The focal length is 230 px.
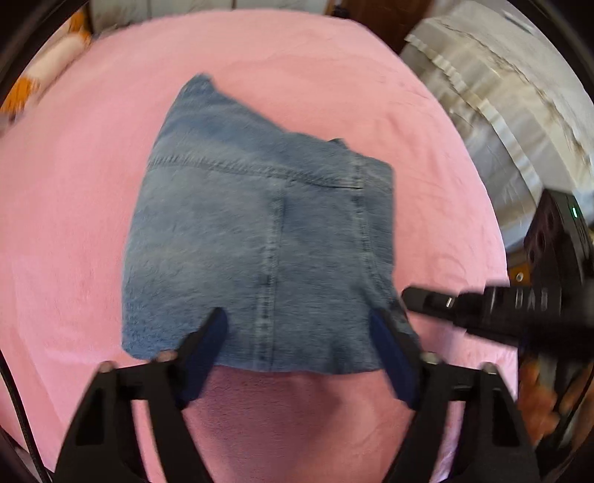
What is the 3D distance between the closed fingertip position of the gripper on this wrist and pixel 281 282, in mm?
81

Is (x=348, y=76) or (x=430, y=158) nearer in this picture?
(x=430, y=158)

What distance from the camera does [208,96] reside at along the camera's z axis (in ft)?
0.97

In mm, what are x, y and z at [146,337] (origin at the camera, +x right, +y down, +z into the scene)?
(-129, 75, 158)

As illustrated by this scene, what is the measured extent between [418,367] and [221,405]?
0.19 meters

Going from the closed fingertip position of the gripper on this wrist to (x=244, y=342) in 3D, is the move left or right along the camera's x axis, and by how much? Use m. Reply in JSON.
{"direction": "left", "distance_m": 0.044}

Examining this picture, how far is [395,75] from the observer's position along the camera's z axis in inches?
19.48

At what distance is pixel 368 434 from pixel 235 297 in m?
0.21

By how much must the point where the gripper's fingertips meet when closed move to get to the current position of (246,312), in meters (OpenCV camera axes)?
(-0.042, 0.019, 0.062)

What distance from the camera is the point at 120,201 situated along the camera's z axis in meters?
0.22

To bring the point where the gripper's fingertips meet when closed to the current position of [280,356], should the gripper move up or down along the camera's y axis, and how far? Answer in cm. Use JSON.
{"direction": "down", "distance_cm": 6.0}

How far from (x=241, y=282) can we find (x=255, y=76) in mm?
426

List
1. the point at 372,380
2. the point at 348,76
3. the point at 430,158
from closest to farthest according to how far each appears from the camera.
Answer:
the point at 372,380
the point at 430,158
the point at 348,76

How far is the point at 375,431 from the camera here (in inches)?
7.22

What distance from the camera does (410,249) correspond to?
27.0 centimetres

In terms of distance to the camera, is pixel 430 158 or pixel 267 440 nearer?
pixel 267 440

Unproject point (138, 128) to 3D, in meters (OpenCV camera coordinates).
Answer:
(-0.261, -0.203, 0.272)

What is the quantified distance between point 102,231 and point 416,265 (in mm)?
398

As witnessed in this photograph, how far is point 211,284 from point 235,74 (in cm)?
44.3

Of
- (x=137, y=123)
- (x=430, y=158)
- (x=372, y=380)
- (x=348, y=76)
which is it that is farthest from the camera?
(x=348, y=76)

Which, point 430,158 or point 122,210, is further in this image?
point 430,158

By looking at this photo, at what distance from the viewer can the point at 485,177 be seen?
74.6 cm

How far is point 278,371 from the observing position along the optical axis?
187mm

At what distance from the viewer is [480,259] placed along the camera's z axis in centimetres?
29.6

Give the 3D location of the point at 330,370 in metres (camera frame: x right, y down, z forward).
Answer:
(0.034, 0.117, 0.200)

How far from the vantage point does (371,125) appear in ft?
1.17

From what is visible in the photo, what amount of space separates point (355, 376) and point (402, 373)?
155 millimetres
